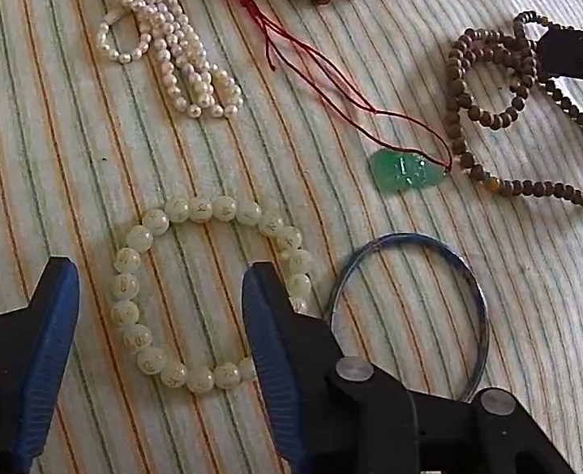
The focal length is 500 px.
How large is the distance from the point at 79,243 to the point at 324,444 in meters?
0.095

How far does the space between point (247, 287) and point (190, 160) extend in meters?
0.056

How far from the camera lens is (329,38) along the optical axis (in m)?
0.189

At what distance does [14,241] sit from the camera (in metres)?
0.127

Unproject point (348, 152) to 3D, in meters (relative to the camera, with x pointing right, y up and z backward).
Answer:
(0.021, 0.030, -0.178)

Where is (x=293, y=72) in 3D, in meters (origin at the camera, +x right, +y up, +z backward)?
(0.002, 0.059, -0.177)

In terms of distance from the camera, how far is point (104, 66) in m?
0.150

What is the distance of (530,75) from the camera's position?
8.54 inches

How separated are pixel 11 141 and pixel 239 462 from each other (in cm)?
12.0

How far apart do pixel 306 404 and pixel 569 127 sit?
0.231 m

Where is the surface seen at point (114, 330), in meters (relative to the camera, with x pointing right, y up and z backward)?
(-0.048, -0.028, -0.134)

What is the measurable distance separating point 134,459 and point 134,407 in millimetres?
16

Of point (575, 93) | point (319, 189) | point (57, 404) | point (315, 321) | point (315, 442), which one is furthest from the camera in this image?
point (575, 93)

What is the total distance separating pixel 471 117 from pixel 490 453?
0.527 ft

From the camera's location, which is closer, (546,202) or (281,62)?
(281,62)

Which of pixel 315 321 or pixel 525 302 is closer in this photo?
pixel 315 321

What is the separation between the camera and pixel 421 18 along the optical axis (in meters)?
0.214

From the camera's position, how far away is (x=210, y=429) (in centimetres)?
13.8

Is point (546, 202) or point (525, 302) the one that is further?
point (546, 202)

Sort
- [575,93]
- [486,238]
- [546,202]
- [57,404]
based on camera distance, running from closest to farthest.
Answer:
1. [57,404]
2. [486,238]
3. [546,202]
4. [575,93]

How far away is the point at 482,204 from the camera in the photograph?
0.199 m

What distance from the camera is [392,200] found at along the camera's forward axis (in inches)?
7.14

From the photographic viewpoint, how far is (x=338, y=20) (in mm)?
194
